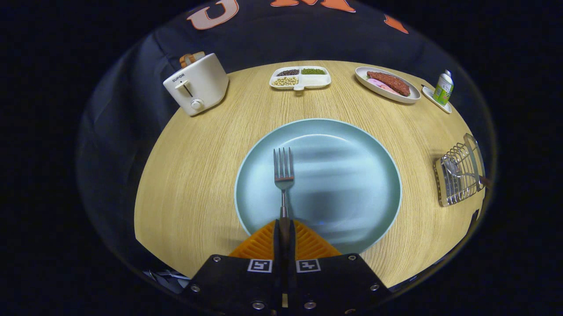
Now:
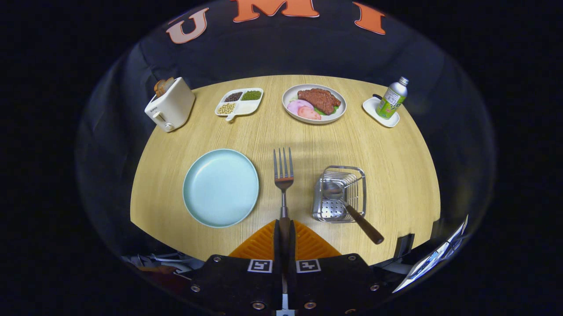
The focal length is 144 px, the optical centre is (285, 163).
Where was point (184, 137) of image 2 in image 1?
[220, 118]
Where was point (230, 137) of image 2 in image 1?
[307, 110]
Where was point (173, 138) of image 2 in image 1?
[203, 121]
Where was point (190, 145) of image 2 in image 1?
[234, 125]
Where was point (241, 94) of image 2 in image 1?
[297, 70]
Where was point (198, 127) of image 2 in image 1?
[243, 104]
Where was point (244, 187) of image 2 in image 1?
[365, 180]
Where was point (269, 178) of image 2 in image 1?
hidden
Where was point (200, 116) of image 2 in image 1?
[244, 93]
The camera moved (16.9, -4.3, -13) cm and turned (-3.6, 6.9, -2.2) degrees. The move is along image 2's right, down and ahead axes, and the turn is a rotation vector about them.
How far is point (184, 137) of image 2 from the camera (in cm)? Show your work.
Same point in image 1: (220, 118)
Lens distortion: too large to triangulate
Depth by eye ≈ 39.7 cm
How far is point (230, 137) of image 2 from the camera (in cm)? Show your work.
Same point in image 1: (307, 110)
Lens distortion: too large to triangulate
Depth by eye ≈ 37.8 cm
